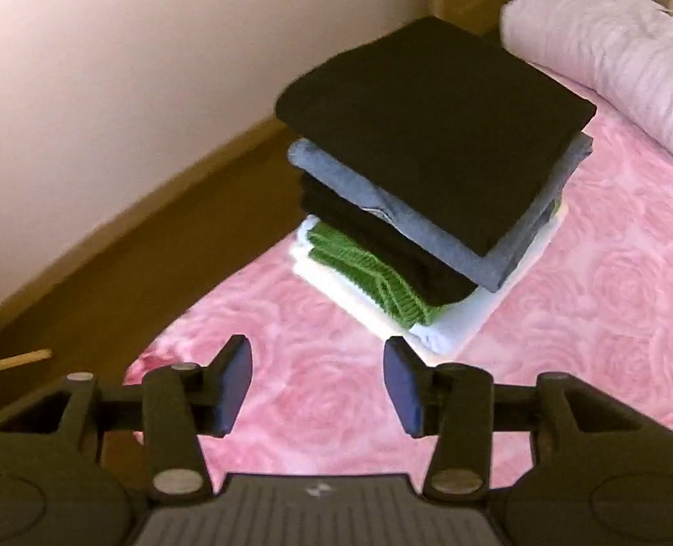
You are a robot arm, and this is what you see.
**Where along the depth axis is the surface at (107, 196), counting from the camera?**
Seen from the camera, the surface at (107, 196) lies at a depth of 1.279 metres.

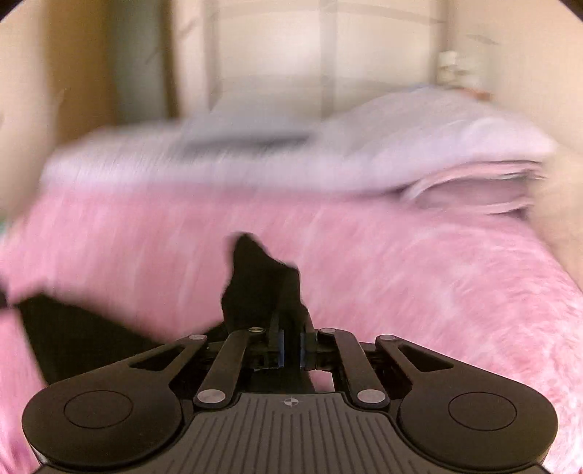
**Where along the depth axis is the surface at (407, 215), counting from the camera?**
Seen from the camera, the surface at (407, 215) lies at a depth of 0.599 metres.

